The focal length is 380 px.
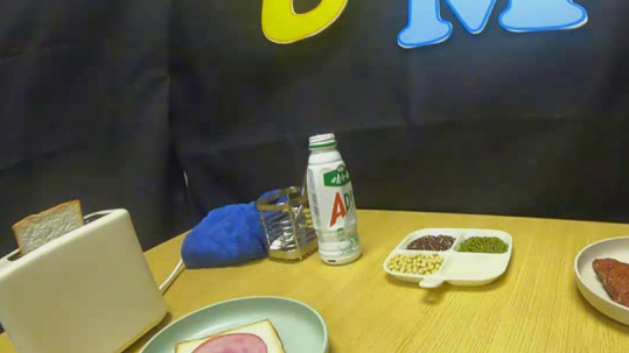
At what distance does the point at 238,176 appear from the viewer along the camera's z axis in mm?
1043

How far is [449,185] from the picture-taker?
25.82 inches

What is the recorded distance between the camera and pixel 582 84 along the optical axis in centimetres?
48.0

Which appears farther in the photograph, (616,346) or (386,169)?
(386,169)

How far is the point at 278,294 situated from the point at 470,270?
9.99 inches

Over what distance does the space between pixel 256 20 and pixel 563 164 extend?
2.689ft

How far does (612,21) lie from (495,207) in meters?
0.433

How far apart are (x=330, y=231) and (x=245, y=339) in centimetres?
23.8

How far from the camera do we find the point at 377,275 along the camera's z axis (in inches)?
18.53

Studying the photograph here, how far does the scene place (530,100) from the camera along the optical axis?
538mm

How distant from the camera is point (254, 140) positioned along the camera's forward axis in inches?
38.22

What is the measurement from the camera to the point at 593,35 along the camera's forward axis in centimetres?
45.1

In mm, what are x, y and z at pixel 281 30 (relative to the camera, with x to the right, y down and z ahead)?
(-108, -401, 866)

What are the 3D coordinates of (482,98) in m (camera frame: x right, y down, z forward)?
(0.265, -0.160, 0.587)

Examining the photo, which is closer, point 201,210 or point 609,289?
point 609,289

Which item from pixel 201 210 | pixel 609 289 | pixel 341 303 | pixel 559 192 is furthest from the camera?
pixel 201 210

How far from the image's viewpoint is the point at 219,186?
1111 mm

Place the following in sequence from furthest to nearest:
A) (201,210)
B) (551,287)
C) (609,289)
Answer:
(201,210) → (551,287) → (609,289)

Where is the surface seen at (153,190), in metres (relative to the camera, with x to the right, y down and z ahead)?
(-0.535, 0.019, 1.182)

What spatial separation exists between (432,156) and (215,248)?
1.368ft

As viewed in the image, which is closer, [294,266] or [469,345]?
[469,345]

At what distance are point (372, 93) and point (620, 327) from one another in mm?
621

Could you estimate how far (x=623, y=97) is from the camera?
0.444 metres
